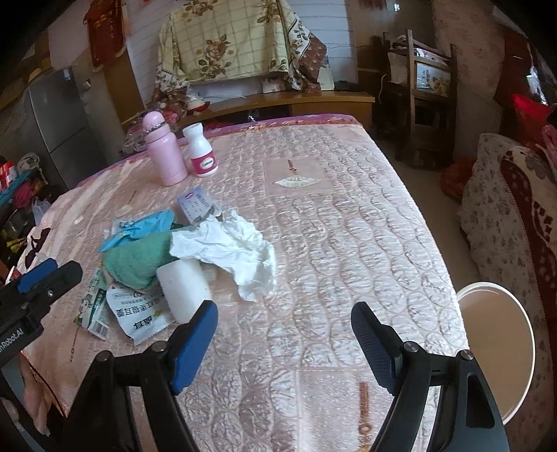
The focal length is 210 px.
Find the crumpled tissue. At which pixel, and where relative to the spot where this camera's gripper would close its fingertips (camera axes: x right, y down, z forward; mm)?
(236,250), offset (-48, -31, 88)

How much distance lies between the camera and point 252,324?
191mm

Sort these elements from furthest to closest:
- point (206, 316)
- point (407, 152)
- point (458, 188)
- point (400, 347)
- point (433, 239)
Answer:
1. point (407, 152)
2. point (458, 188)
3. point (433, 239)
4. point (206, 316)
5. point (400, 347)

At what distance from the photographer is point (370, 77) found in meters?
1.118

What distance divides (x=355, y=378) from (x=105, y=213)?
0.603 m

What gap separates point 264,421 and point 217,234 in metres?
0.181

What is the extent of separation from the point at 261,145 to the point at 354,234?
0.345 meters

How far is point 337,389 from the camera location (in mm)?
141

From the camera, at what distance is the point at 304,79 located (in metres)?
1.104

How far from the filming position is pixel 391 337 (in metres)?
0.076

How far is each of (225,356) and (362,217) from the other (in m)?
0.230

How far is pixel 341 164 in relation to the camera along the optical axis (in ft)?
1.202

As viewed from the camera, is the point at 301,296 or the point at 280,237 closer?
the point at 301,296

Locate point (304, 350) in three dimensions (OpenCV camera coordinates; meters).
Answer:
(0.019, 0.092, 0.169)

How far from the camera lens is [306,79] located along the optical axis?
1.103 meters

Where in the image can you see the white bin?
[501,351]

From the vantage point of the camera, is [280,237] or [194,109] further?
[194,109]

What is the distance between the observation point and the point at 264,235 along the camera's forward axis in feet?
0.881

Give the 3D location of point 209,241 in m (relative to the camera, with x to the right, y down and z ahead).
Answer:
(-0.072, -0.004, 0.202)
